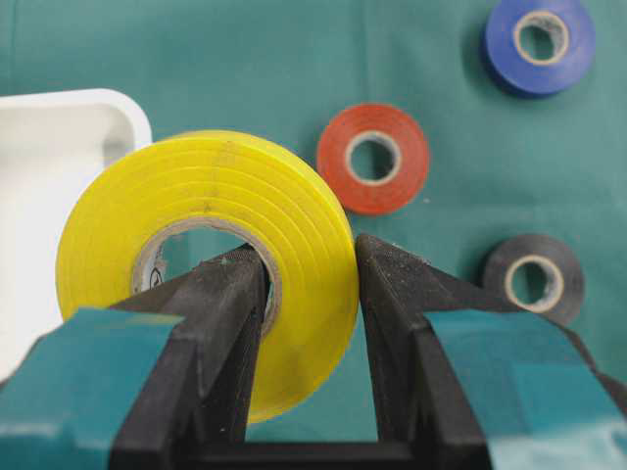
From this vantage point, how far off is pixel (182, 156)?
roughly 142 mm
Given pixel (64, 22) and pixel (305, 207), return the one closer to the camera.
pixel (305, 207)
Is pixel (317, 312) less than 300 mm away from where the picture was taken?
yes
i need the depth for pixel (190, 98)
roughly 451 mm
Depth reading at pixel (35, 157)?
roughly 446 mm
What's the z-distance of pixel (501, 171) from the camera?
roughly 446 mm
dist pixel (190, 98) to pixel (305, 207)?
roughly 330 mm
